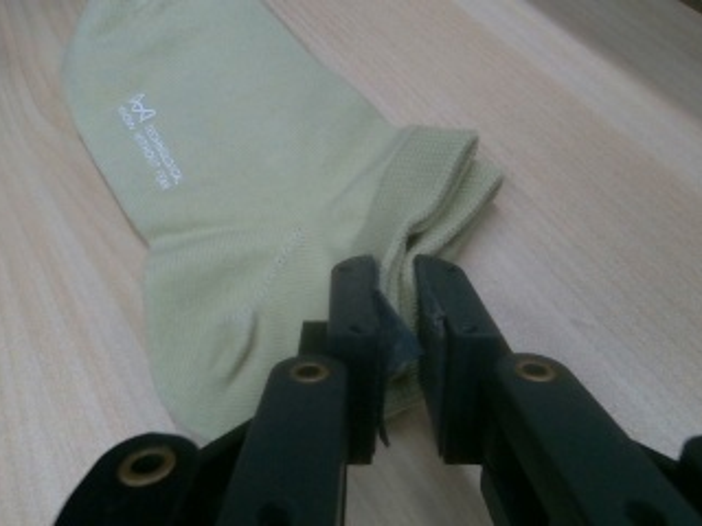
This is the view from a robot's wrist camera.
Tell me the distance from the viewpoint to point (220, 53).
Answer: 17.0 cm
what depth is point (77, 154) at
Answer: 16.3 cm
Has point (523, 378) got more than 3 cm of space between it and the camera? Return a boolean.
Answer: True
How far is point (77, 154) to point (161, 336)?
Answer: 8.0 cm
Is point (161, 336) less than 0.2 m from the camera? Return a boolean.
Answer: True
